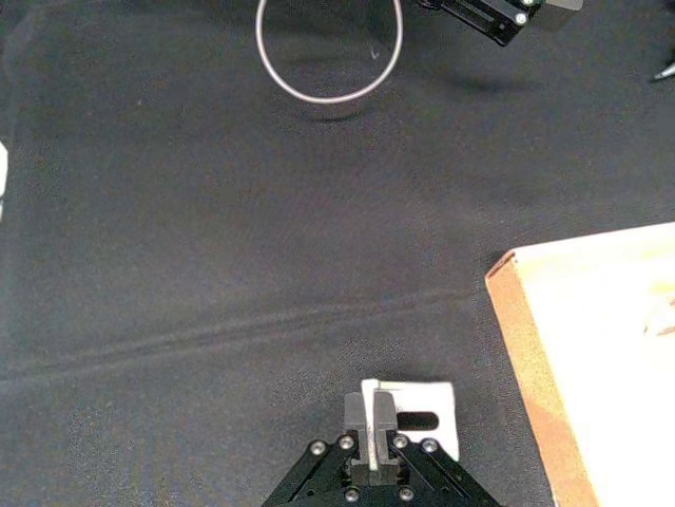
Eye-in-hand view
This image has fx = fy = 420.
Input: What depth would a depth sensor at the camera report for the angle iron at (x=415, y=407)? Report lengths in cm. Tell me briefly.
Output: The angle iron at (x=415, y=407) appears at a camera distance of 17.0 centimetres.
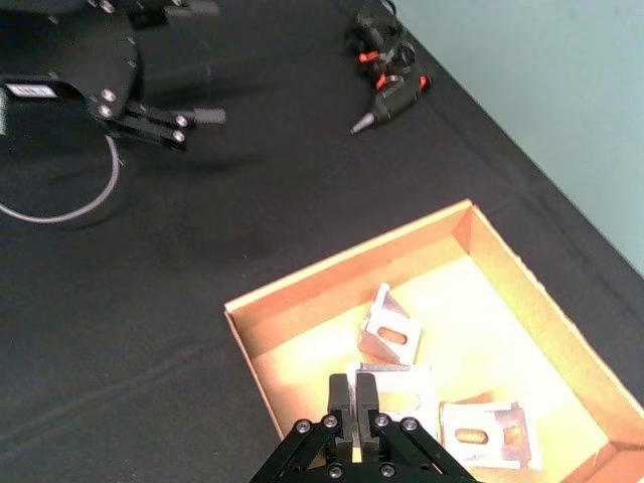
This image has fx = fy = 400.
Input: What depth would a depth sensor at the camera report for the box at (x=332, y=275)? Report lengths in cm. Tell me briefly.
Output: The box at (x=332, y=275) appears at a camera distance of 28.0 centimetres.
